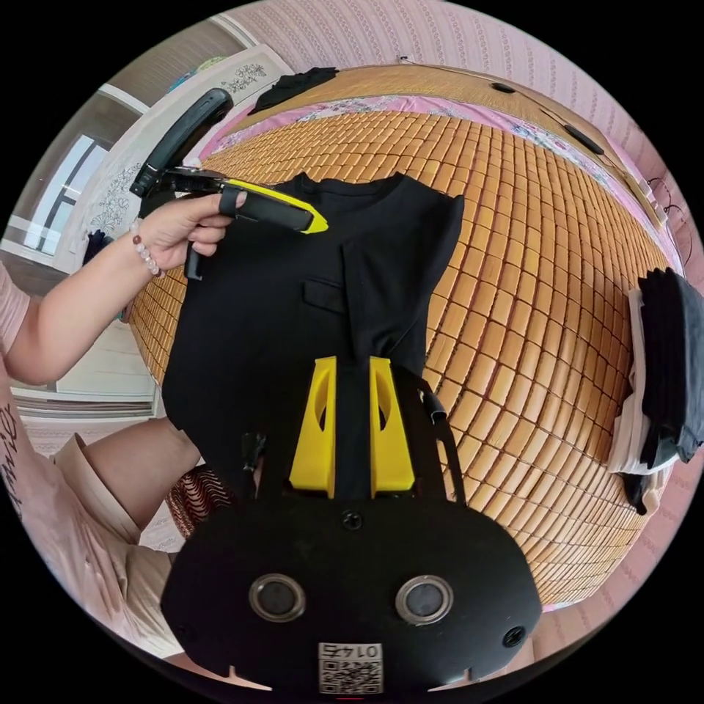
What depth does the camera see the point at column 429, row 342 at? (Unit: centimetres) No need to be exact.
23
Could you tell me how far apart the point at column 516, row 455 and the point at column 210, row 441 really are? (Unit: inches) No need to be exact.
19
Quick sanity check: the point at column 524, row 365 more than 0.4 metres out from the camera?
No.
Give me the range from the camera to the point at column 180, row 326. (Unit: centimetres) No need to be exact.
37
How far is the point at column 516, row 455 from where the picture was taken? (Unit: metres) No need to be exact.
0.18
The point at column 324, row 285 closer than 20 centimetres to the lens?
No.
